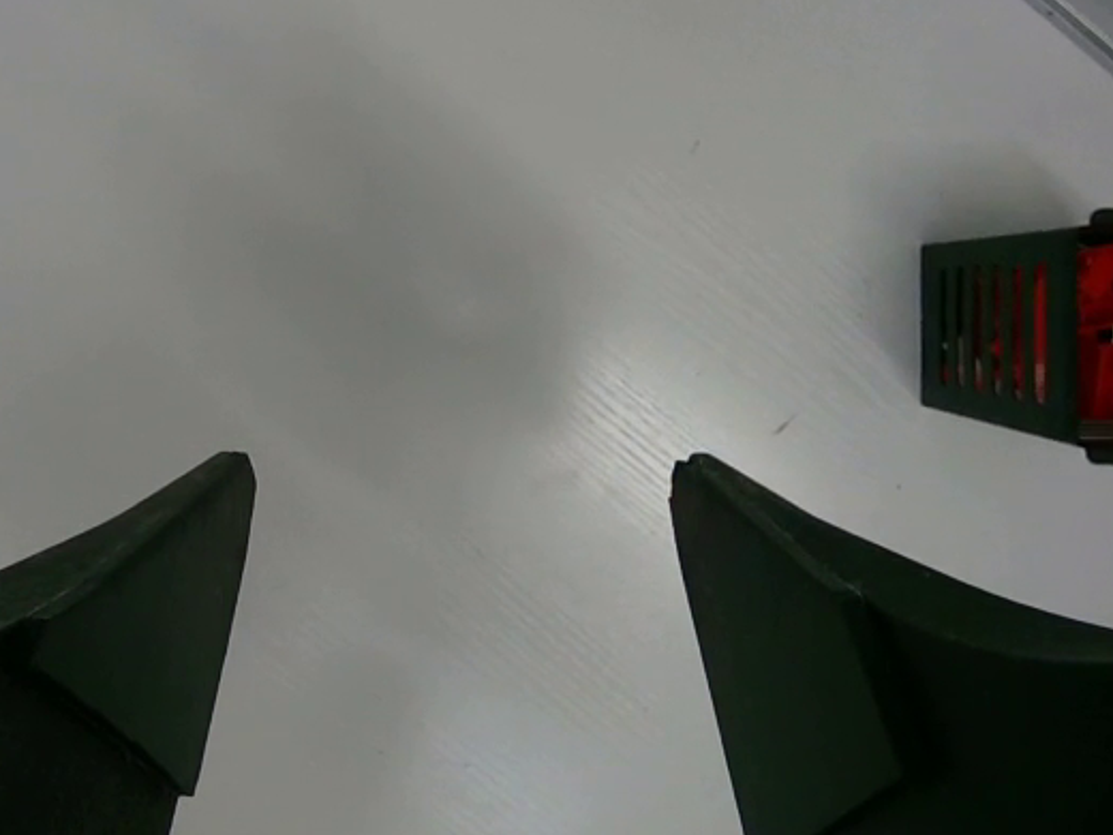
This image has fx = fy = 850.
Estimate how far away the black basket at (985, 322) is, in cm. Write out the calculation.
Real size ≈ 7.2 cm
Edges: (1032, 234), (1032, 433)
Size in the image = 433 - 234 = 199 px
Distance = focal length * real size / size in the image = 850 * 7.2 / 199 = 30.8 cm
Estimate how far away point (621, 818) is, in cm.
40.2
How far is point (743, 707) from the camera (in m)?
0.12
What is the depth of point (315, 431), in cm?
39.6
